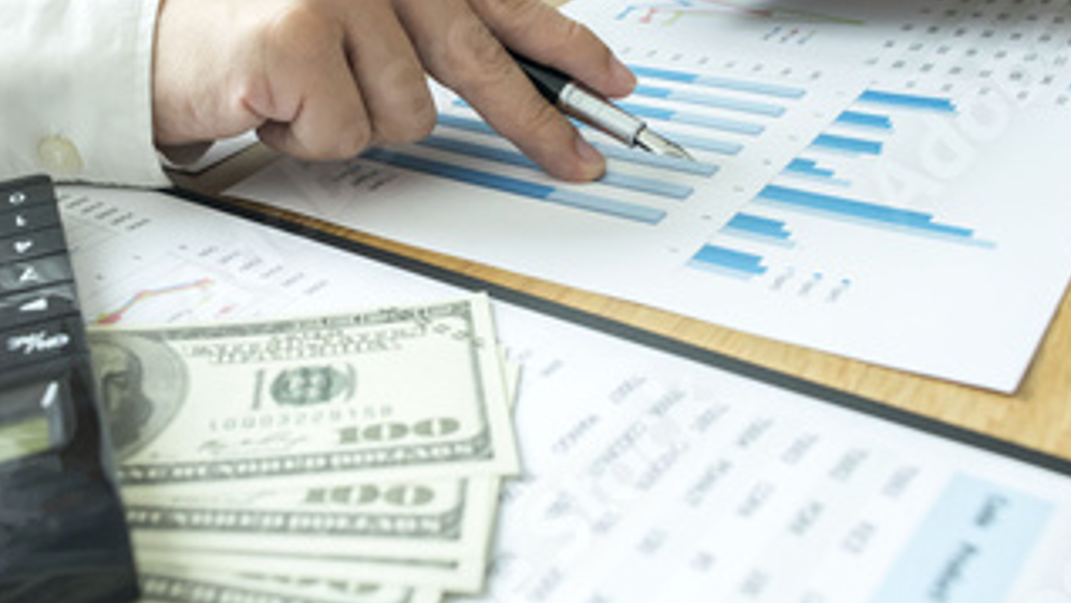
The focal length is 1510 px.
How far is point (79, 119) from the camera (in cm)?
51.8
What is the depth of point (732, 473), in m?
0.35
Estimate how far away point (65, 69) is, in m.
0.52
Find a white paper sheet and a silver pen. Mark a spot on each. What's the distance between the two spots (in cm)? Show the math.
White paper sheet: pixel (816, 156), depth: about 49.4 cm
Silver pen: pixel (597, 109), depth: about 51.0 cm
Gap in the image plane: about 7.1 cm
Depth gap = 51.0 - 49.4 = 1.6 cm
Total distance = sqrt(gap in the image plane^2 + depth gap^2) = sqrt(7.1^2 + 1.6^2) = 7.3 cm
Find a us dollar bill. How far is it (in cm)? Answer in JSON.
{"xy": [308, 399], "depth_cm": 38.8}
